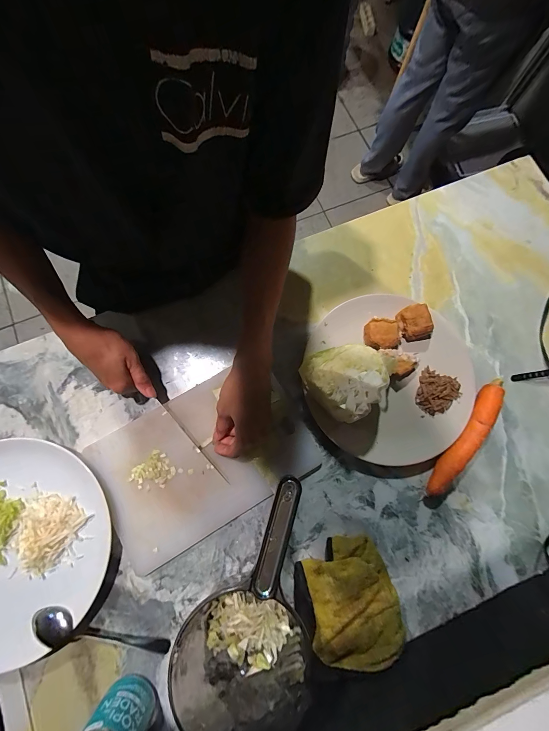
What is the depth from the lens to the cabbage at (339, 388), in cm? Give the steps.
Edge pixels: (300, 377), (390, 377)
True span across the line of sight ≈ 12.5 cm
Apparent span = 390 - 300 = 90 px
Focal length ≈ 300 px
Distance = focal length × true span / apparent span = 300 × 12.5 / 90 = 41.7 cm
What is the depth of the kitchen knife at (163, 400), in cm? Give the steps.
Edge pixels: (143, 348), (222, 477)
True span across the line of sight ≈ 22.2 cm
Apparent span = √((222 - 143)² + (477 - 348)²) = 151 px
Distance = focal length × true span / apparent span = 300 × 22.2 / 151 = 44.1 cm
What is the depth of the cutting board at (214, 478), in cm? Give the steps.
Edge pixels: (119, 538), (307, 427)
True span across the line of sight ≈ 30.7 cm
Apparent span = √((307 - 119)² + (538 - 427)²) = 218 px
Distance = focal length × true span / apparent span = 300 × 30.7 / 218 = 42.2 cm
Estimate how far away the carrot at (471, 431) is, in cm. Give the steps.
Edge pixels: (502, 381), (432, 497)
True span across the line of sight ≈ 19.4 cm
Apparent span = √((502 - 432)² + (497 - 381)²) = 135 px
Distance = focal length × true span / apparent span = 300 × 19.4 / 135 = 43.1 cm
